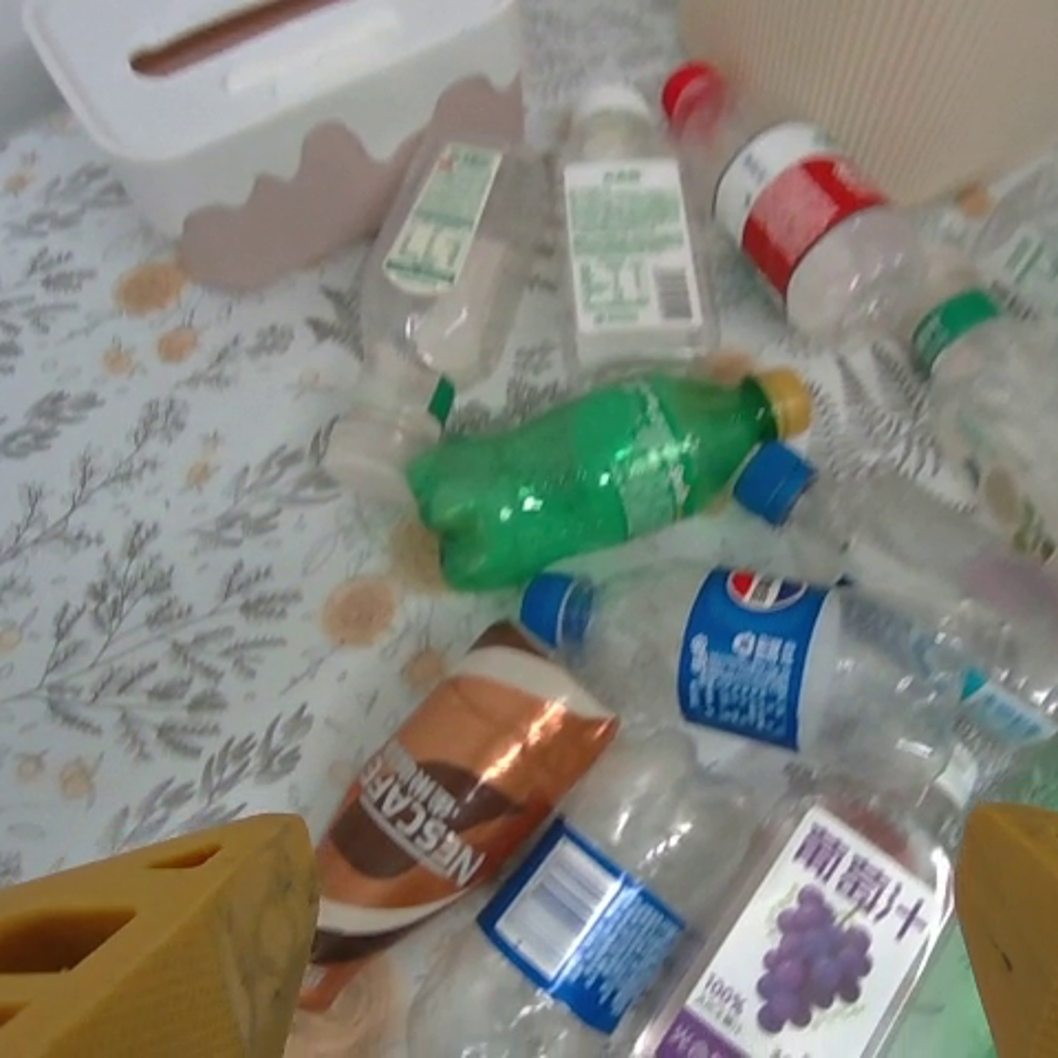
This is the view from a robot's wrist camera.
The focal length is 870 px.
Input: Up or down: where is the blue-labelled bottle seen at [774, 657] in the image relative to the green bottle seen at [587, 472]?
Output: Down.
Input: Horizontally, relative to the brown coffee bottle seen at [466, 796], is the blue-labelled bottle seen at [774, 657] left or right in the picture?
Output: Right.
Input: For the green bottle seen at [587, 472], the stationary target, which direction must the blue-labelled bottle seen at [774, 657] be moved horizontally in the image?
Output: Left.
